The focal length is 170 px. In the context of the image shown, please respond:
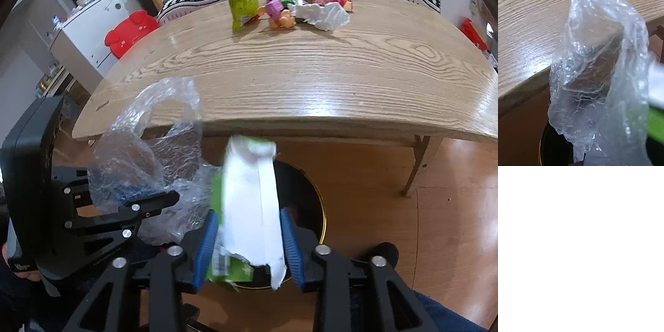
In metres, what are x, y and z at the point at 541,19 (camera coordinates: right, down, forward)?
(-0.043, -0.071, 0.179)

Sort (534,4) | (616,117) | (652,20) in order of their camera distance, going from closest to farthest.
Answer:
1. (616,117)
2. (652,20)
3. (534,4)

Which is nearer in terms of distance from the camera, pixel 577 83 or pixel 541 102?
pixel 577 83

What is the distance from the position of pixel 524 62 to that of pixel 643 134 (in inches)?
4.65

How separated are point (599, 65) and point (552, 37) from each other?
0.252 feet

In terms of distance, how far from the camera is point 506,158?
51.4 cm

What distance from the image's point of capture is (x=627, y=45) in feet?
0.281

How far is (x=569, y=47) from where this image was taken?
4.44 inches

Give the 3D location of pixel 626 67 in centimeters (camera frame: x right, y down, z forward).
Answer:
(2.1, -0.8, 7.9)

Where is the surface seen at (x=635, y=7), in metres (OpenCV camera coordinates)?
(0.061, -0.091, 0.184)

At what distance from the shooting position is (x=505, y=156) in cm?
51.6

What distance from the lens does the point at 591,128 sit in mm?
101

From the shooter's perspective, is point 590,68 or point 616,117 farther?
point 590,68

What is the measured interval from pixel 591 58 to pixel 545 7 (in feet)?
0.412

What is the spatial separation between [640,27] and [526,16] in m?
0.142

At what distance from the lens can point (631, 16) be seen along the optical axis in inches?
3.70

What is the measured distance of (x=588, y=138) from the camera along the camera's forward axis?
10.0 cm

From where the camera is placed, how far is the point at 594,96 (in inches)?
4.08

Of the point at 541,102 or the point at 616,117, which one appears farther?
the point at 541,102

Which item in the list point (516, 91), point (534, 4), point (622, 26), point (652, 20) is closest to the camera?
point (622, 26)

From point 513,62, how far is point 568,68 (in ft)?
0.219

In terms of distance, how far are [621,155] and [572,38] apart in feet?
0.262

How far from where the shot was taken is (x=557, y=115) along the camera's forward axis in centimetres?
11.0
